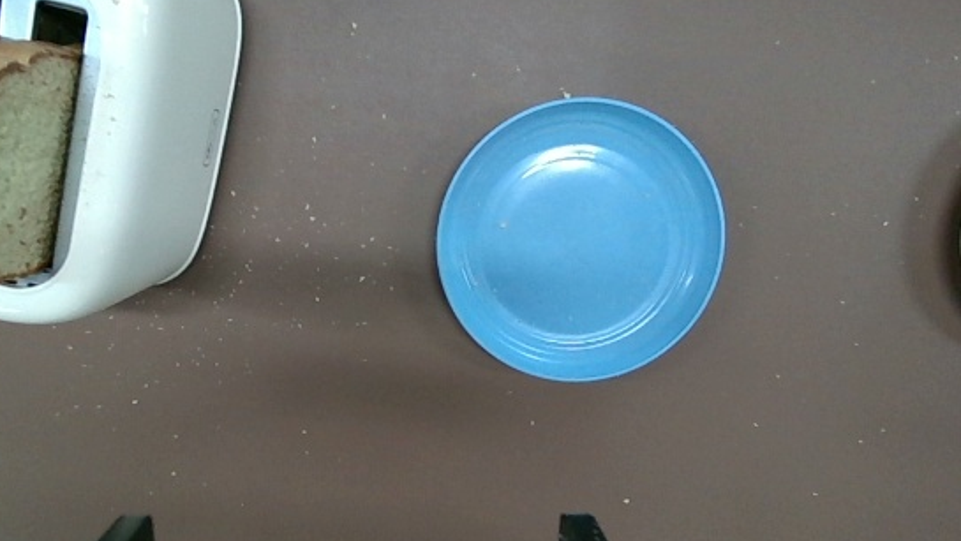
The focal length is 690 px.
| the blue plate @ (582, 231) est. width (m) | 0.198 |
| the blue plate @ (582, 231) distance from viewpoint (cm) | 48.7 |
